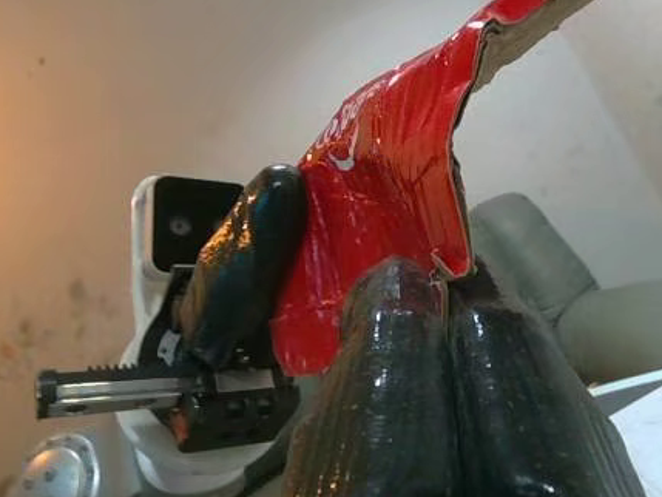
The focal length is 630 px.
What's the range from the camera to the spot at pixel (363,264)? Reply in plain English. Estimated at 144 millimeters.
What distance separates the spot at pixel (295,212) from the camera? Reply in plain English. It's about 160 millimeters away.
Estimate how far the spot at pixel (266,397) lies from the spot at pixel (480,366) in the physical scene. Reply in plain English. It comes to 141 millimeters.
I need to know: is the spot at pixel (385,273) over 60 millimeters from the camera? Yes.
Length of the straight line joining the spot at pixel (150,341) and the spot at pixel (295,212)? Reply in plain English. Somewhere around 88 millimeters.
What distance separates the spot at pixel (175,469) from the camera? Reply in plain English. I'd estimate 233 millimeters.
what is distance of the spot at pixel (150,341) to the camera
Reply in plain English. 218 millimeters.
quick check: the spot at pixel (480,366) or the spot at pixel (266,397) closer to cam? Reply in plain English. The closer one is the spot at pixel (480,366).
